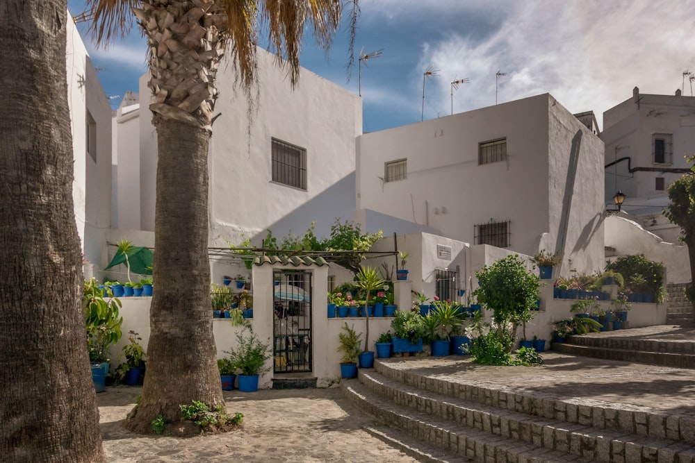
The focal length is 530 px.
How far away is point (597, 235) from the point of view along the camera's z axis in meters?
21.4

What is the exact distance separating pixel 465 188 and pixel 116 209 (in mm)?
11585

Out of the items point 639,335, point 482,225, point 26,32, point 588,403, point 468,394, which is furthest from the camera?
point 482,225

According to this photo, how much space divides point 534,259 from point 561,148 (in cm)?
527

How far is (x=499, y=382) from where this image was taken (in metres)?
7.42

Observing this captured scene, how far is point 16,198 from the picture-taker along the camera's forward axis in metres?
3.34

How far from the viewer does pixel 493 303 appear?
32.9ft

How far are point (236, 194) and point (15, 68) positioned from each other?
1012 centimetres

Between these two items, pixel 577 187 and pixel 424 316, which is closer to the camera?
pixel 424 316

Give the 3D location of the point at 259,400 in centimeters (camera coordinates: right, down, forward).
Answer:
(-155, 300, 934)

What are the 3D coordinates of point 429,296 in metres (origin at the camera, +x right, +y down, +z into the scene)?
(1.95, 1.54, 12.61)

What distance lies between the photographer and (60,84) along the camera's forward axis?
367cm

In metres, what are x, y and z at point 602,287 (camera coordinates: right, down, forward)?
(7.82, 1.71, 16.23)

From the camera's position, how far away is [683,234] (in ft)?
58.0

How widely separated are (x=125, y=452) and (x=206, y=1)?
19.4ft

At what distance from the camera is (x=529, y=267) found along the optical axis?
15414mm

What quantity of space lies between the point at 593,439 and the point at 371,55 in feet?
54.9

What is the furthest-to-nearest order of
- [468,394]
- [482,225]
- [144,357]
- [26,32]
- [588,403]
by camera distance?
[482,225] > [144,357] > [468,394] > [588,403] > [26,32]

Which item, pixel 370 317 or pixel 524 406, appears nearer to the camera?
pixel 524 406

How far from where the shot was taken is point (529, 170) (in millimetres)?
17531

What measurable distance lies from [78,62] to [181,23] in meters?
4.80

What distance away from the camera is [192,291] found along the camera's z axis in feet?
23.2

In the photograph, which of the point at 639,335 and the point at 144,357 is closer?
the point at 144,357
